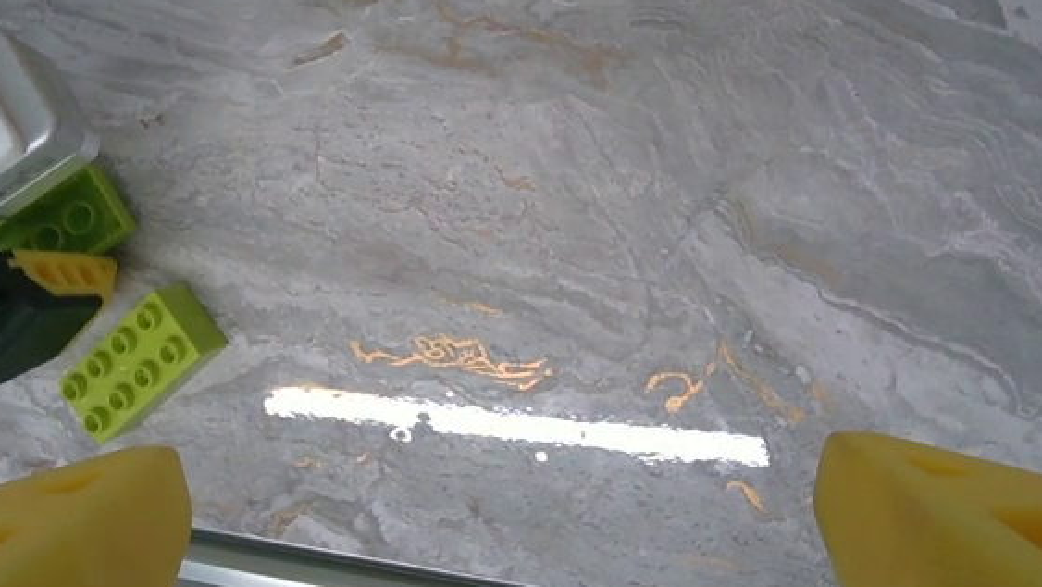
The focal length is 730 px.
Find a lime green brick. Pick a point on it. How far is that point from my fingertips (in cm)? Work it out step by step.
Where the fingertips would meet: at (501, 474), depth ≈ 9.3 cm
Lime green brick: at (160, 347), depth ≈ 27.3 cm
Forward = object depth − fingertip depth = 27.3 − 9.3 = 18.0 cm
Right of the fingertips ≈ -12.8 cm
Down from the fingertips ≈ 2.0 cm
Total distance = √(forward² + right² + down²) = √(18.0² + (-12.8)² + 2.0²) = 22.2 cm
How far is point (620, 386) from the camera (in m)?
0.251
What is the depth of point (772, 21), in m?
0.231
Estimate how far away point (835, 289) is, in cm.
23.1
